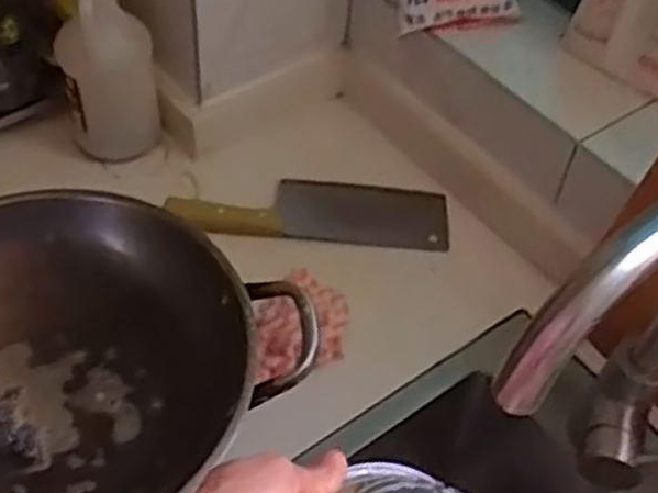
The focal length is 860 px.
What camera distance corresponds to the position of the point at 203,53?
0.823 m

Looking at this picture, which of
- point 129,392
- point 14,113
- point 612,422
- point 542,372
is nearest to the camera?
point 542,372

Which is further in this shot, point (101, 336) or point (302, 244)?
point (302, 244)

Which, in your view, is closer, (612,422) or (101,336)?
(612,422)

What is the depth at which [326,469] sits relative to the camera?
45.0cm

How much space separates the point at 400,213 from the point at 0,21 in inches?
16.87

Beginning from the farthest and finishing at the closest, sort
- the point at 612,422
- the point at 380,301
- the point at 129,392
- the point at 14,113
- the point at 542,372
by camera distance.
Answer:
the point at 14,113 → the point at 380,301 → the point at 129,392 → the point at 612,422 → the point at 542,372

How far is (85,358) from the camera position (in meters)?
0.717

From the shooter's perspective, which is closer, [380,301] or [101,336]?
[101,336]

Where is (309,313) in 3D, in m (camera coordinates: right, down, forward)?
(-0.015, 0.050, 0.634)

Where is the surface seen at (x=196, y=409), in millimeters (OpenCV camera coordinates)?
(-108, 133, 690)

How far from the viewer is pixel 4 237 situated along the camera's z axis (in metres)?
0.693

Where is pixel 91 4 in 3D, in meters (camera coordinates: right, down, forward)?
(-0.213, -0.217, 0.767)

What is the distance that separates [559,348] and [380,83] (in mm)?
602

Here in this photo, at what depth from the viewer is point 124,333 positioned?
719 millimetres

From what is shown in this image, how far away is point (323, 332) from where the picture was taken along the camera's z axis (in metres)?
0.725

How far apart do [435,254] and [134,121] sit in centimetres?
33.0

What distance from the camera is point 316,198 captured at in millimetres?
858

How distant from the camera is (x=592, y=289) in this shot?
0.366m

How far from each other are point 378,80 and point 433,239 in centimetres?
19.9

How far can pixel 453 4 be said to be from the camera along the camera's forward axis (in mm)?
816

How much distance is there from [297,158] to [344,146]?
0.063 m

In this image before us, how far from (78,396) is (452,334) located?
1.074 feet
